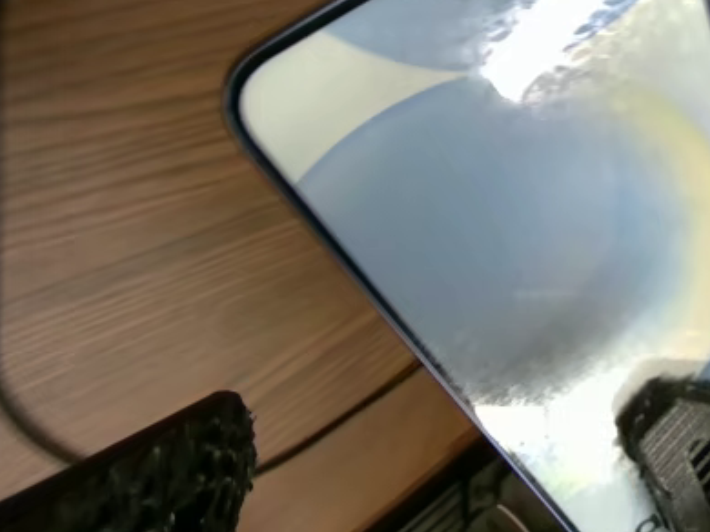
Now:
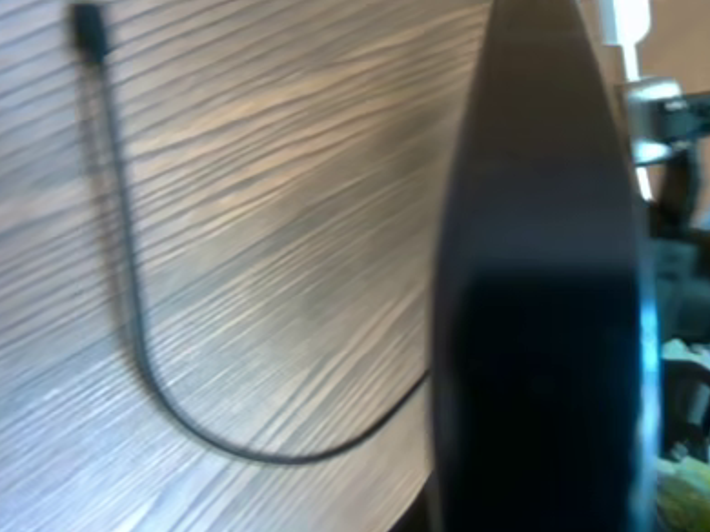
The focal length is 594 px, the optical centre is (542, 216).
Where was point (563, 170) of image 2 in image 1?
moved
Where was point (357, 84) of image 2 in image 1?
hidden
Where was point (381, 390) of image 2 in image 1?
[298, 418]
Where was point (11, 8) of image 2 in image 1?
out of view
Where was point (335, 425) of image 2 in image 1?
hidden
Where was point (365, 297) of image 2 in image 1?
[300, 317]
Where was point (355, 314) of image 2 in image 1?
[285, 334]
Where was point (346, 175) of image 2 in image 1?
hidden
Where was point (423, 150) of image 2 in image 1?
hidden
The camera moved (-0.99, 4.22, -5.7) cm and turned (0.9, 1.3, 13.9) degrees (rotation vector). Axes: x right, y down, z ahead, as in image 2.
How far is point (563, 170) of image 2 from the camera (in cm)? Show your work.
In image 1: it moved, so can't triangulate
Depth by eye: about 6.2 cm
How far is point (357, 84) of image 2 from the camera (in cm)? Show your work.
In image 1: hidden, so can't triangulate
Depth by eye: about 36.0 cm
